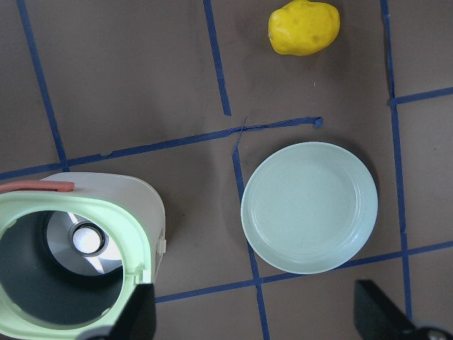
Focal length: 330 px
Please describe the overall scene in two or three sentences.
The image shows a brownish-grey surface marked with lines of blue tape, viewed from above. A round white plate lies on the right, a yellow object is near the top, and a white container with a pale green rim and a dark interior stands on the left. Dark gripper fingers are partly visible at the bottom edge.

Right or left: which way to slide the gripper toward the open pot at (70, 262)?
left

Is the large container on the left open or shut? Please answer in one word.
Open

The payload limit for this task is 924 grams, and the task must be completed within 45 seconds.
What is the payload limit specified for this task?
924 grams

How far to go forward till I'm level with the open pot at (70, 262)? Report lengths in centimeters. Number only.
27.8

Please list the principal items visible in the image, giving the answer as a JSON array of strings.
["white and pale green container", "white plate", "yellow object", "blue tape lines", "reddish stick-like object", "dark gripper fingers"]

